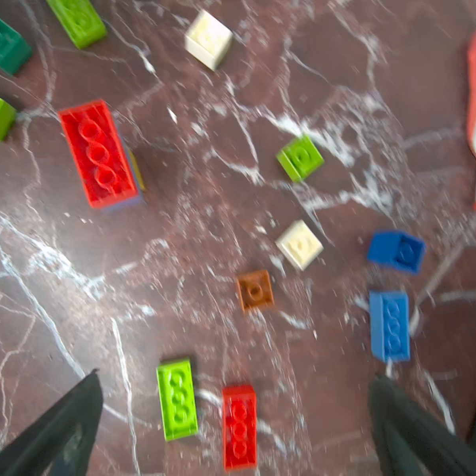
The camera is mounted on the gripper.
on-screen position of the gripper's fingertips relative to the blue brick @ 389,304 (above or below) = Below
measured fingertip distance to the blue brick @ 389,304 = 25cm
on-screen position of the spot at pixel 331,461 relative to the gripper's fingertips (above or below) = Below
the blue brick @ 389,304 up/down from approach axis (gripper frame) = 10cm down
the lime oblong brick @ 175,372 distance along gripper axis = 12cm
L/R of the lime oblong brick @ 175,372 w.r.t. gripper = Left
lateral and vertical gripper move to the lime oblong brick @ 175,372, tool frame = 6cm left, 14cm down
